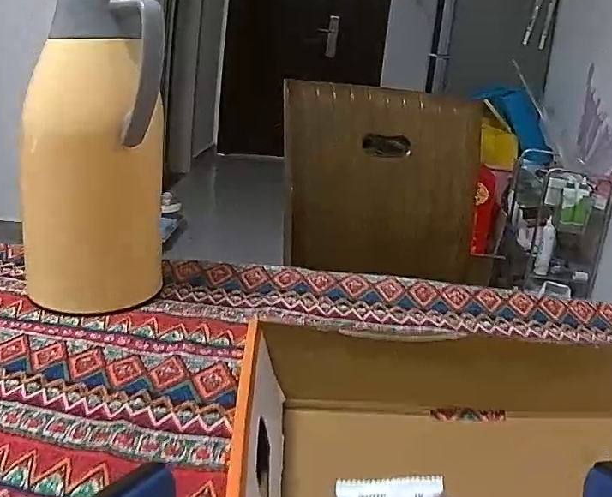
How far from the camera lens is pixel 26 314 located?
1.857ft

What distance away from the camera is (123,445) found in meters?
0.40

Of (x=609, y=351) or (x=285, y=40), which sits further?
(x=285, y=40)

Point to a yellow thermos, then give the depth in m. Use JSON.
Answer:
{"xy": [92, 157], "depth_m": 0.531}

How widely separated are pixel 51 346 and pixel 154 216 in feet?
0.53

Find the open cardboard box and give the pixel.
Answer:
(263, 416)

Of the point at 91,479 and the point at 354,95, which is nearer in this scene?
the point at 91,479

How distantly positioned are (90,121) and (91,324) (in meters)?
0.18

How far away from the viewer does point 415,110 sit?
4.010 ft

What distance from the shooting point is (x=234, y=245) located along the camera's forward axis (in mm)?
3011

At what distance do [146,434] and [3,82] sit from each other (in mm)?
2734

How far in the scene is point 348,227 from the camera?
120.3 cm

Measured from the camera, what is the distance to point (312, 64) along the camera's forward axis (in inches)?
186.45

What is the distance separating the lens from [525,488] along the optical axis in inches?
15.02

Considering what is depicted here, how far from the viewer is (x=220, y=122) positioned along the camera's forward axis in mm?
4874

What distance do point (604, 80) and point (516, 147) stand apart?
504 millimetres

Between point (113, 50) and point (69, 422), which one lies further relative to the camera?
point (113, 50)

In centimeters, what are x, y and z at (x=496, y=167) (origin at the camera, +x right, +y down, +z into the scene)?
(80.8, -35.7, 265.2)

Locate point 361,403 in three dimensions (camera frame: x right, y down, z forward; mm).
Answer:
(39, 112, 456)
